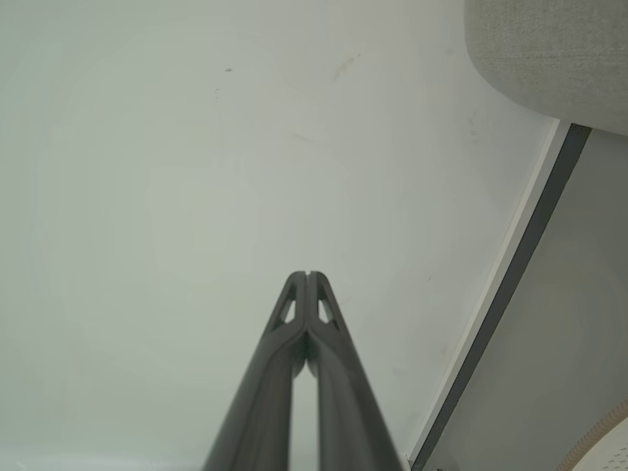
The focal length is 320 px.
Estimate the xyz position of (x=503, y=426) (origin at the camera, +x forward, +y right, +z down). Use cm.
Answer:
(65.7, 41.7, 42.0)

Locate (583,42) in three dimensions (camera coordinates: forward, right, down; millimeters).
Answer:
(199, 167, -120)

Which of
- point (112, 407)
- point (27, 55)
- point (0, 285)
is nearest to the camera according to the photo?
point (27, 55)

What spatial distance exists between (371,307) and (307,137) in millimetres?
358

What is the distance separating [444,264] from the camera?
61.9cm

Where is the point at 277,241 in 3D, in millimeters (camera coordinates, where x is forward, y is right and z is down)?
(586, -68, 12)

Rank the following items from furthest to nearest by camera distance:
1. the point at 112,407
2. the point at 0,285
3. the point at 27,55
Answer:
the point at 112,407 > the point at 0,285 > the point at 27,55

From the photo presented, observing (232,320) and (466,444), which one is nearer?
(232,320)

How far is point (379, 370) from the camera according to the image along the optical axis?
730mm

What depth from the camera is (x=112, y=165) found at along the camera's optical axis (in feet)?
1.71

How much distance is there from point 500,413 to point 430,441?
258mm

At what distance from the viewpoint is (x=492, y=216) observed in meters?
0.58

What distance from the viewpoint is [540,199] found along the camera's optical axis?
56.4 cm

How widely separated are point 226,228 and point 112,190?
0.20 m

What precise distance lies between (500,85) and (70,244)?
70.0 centimetres

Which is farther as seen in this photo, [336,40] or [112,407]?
[112,407]

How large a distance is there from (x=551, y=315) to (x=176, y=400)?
0.85 metres

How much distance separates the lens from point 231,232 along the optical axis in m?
0.57

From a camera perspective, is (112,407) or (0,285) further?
(112,407)

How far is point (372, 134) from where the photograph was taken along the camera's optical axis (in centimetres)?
51.5

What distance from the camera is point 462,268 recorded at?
2.048 ft

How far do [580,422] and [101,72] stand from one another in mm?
925

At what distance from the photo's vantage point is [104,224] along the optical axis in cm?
56.0
